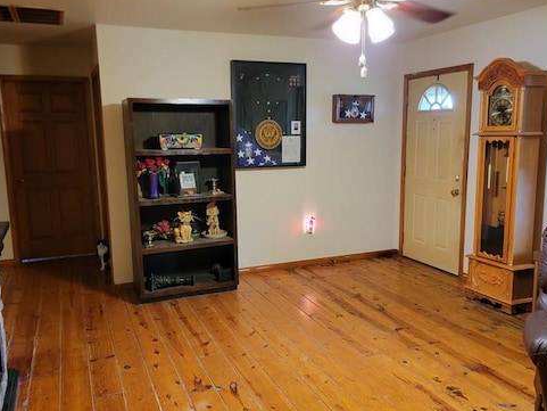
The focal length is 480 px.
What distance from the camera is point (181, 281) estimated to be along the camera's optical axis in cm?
428

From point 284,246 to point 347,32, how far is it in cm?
285

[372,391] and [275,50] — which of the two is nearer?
[372,391]

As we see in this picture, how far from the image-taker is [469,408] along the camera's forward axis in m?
2.50

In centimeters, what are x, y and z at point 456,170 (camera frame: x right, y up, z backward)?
(176, 34, -463)

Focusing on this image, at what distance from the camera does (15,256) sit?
5266 millimetres

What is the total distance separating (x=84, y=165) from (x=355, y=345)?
3794mm

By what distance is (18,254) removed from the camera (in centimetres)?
529

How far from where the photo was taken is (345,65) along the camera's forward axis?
505 cm

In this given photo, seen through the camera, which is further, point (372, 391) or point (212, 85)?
point (212, 85)

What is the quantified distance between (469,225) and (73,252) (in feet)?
14.3

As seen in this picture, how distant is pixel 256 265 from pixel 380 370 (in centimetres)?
225

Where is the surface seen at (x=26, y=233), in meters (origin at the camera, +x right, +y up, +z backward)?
(-2.78, -0.32, -5.35)

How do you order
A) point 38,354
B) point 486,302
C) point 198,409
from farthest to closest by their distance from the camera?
point 486,302, point 38,354, point 198,409

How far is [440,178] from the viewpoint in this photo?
15.9ft

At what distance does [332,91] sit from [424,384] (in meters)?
3.20

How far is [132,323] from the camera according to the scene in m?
3.65

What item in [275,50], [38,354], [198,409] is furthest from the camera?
[275,50]

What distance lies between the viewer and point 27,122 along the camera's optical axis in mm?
5177

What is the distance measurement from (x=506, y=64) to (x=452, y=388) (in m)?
2.43

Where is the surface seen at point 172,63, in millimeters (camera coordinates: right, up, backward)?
(-921, 1291, -4354)

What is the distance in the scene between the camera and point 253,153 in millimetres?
4756
